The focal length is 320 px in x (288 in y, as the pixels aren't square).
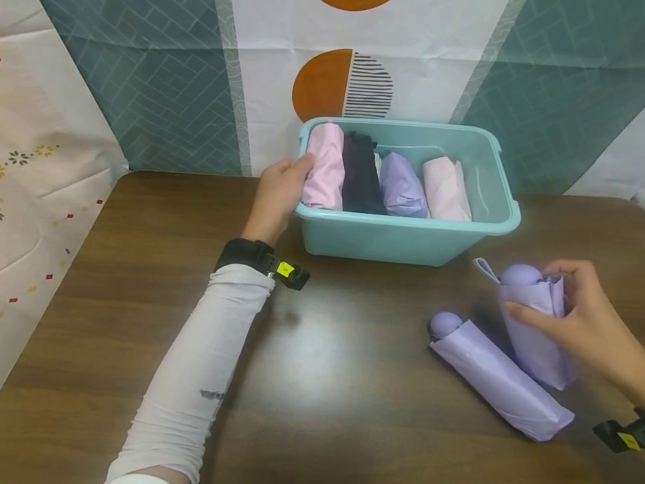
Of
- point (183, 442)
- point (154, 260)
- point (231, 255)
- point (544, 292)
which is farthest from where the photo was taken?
point (154, 260)

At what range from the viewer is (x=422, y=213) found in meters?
0.417

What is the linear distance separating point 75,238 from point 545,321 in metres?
0.762

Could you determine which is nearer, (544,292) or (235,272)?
(235,272)

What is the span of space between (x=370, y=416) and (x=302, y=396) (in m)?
0.090

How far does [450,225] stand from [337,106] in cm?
27.0

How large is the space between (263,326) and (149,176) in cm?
41.2

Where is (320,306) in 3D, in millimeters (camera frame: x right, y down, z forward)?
(-4, 110, 489)

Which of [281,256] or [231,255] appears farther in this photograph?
[281,256]

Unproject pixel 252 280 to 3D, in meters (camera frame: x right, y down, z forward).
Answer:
(-0.074, 0.045, 0.327)

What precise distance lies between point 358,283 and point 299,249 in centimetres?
11.8

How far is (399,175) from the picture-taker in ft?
1.491

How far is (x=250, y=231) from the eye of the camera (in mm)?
346

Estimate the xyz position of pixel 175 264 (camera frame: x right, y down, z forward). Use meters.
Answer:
(-0.249, 0.043, 0.516)

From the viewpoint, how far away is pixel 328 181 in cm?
41.3

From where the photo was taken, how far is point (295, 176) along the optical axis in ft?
1.278

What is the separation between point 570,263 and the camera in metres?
0.394

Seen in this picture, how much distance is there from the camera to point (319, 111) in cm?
51.2

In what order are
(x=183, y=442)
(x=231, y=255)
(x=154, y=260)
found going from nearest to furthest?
1. (x=183, y=442)
2. (x=231, y=255)
3. (x=154, y=260)

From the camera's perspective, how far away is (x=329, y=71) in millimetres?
463

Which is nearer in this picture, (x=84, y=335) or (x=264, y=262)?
(x=264, y=262)

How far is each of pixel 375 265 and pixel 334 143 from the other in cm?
22.8

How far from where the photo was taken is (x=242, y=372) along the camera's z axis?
0.428 metres
